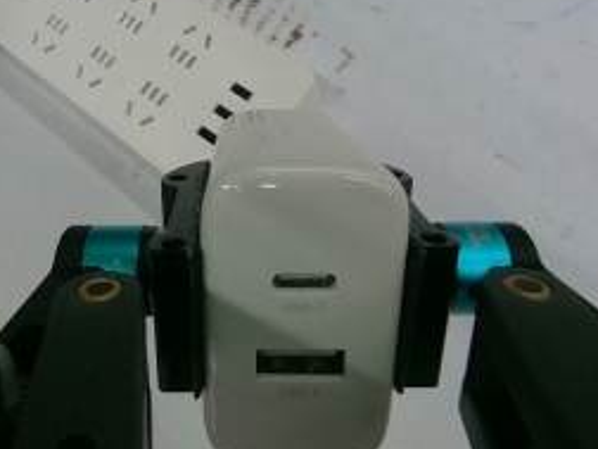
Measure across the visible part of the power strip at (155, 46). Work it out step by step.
Actual size ~ 8.4 cm
Edge pixels: (100, 124), (188, 1)
Apparent size = sqrt((188 - 100)**2 + (124 - 1)**2) = 151 px
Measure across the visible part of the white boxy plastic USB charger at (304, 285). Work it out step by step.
Actual size ~ 2.9 cm
Edge pixels: (205, 285), (399, 285)
Apparent size = 399 - 205 = 194 px
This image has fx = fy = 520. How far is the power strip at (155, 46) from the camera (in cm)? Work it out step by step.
Distance = focal length * actual size / apparent size = 520 * 8.4 / 151 = 28.9 cm
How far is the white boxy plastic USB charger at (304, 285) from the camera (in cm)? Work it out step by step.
Distance = focal length * actual size / apparent size = 520 * 2.9 / 194 = 7.8 cm
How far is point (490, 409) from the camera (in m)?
0.069
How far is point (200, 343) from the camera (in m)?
0.083
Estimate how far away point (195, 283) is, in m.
0.079
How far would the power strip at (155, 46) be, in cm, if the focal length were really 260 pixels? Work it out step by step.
Distance = focal length * actual size / apparent size = 260 * 8.4 / 151 = 14.5 cm
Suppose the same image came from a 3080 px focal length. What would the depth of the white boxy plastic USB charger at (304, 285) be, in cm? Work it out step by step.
Distance = focal length * actual size / apparent size = 3080 * 2.9 / 194 = 46.0 cm
